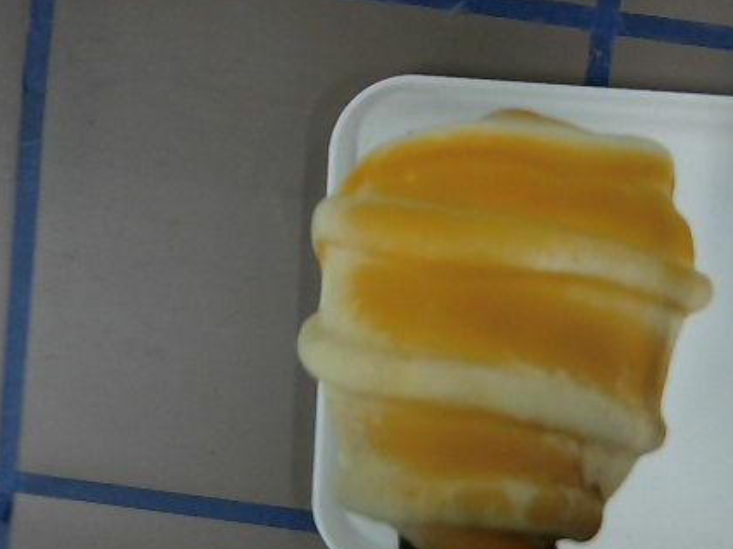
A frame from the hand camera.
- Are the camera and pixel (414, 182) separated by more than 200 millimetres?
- nope
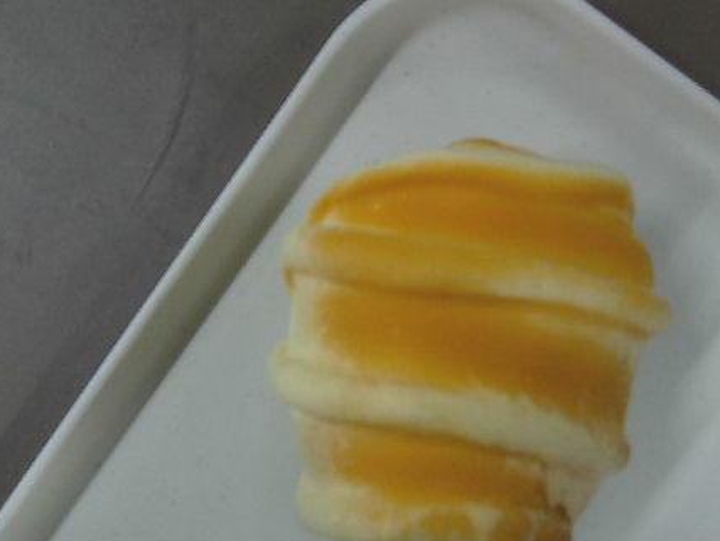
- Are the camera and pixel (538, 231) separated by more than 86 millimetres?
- yep
